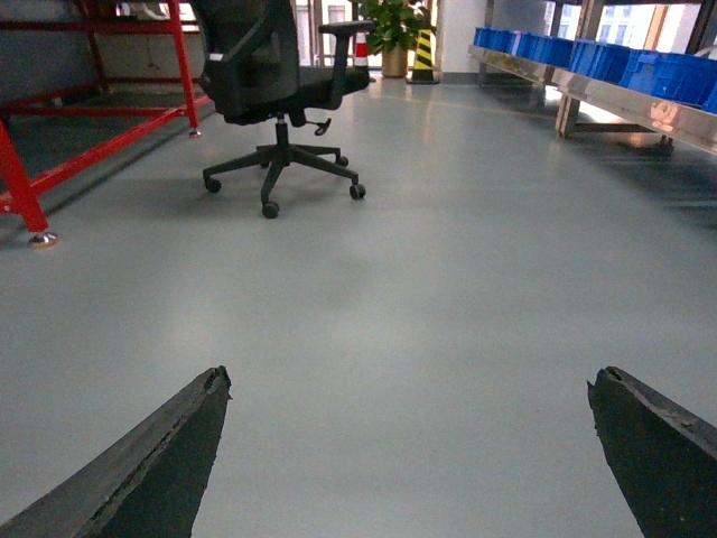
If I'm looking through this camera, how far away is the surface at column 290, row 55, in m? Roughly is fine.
1.43
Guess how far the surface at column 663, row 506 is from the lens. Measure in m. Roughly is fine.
0.08
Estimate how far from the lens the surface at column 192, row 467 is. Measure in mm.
85
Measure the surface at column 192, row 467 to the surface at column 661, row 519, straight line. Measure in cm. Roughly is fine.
9
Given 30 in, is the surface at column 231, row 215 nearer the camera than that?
no
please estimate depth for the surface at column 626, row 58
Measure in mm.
1870
